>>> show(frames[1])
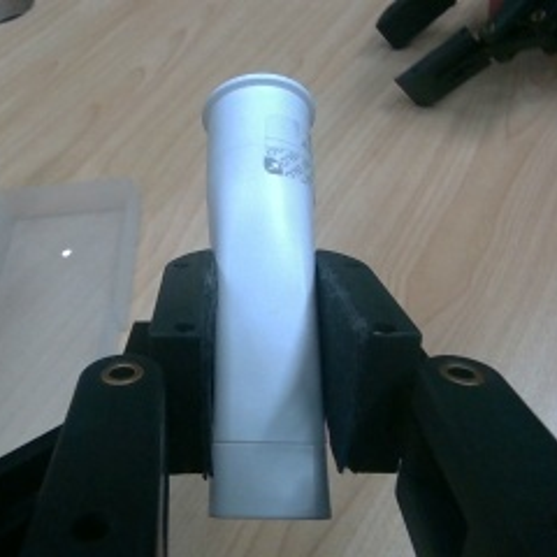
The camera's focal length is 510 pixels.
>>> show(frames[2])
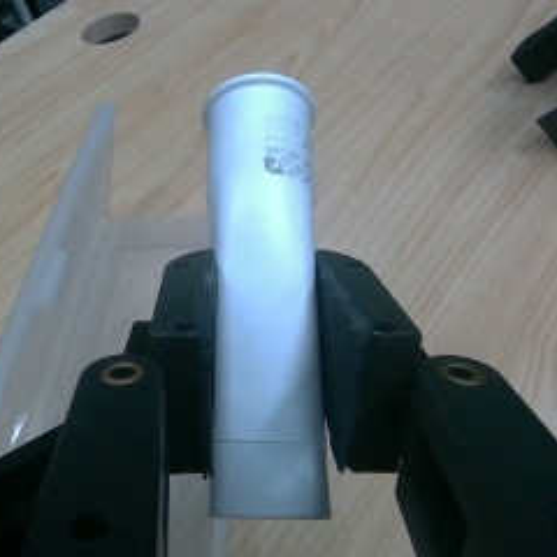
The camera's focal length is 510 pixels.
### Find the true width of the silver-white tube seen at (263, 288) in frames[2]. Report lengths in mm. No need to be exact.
18

